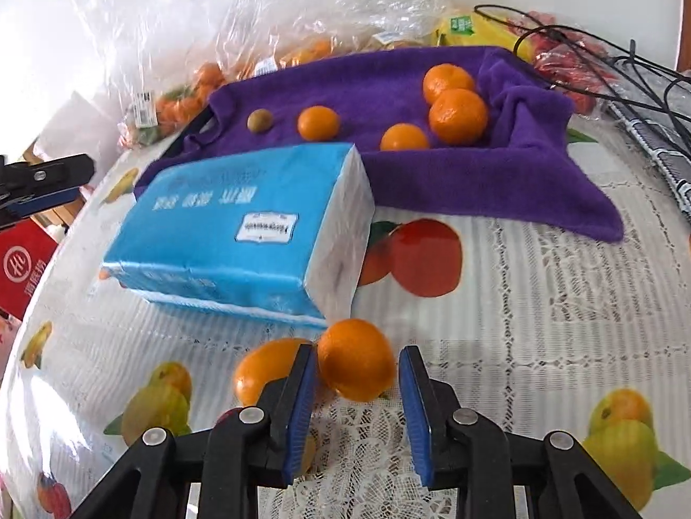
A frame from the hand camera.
toward the yellow fruit at x=622, y=405, the camera-relative depth direction for the red fruit at x=426, y=252: closer
the depth move for the purple towel at x=520, y=174 to reach the yellow fruit at x=622, y=405, relative to the camera, is closer
With the camera unmoved, the horizontal direction the purple towel at x=520, y=174 must move in to be centred is left.
In the photo, the blue packet appears, relative to the yellow fruit at x=622, y=405, more to the left.
The blue packet is the target; the vertical direction the yellow fruit at x=622, y=405 needs to travel in the image is up.
The answer for where the purple towel at x=520, y=174 is vertically in the image relative to the red fruit at x=426, y=252 is up.
The yellow fruit at x=622, y=405 sits, compared with the red fruit at x=426, y=252, to the right in the photo.
